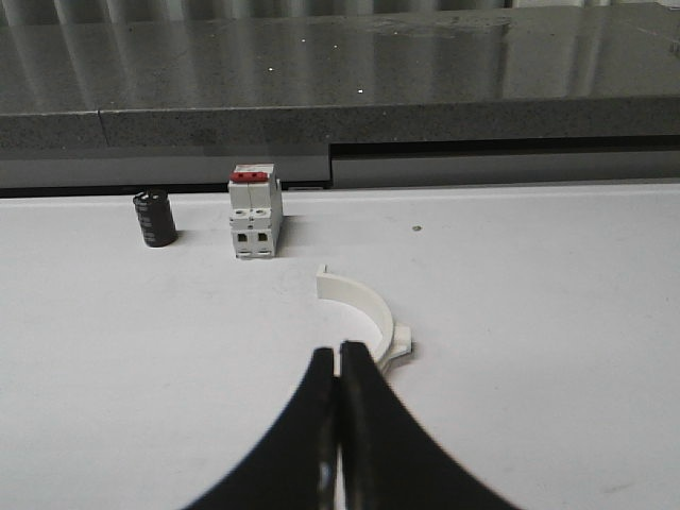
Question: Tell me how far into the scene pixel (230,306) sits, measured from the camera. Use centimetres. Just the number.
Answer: 40.5

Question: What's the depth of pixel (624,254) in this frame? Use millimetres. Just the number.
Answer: 439

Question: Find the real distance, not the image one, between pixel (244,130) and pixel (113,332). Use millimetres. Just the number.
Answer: 239

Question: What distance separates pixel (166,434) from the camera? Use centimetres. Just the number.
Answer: 30.5

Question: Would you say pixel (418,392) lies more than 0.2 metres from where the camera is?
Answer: Yes.

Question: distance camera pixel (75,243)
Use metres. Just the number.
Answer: 0.499

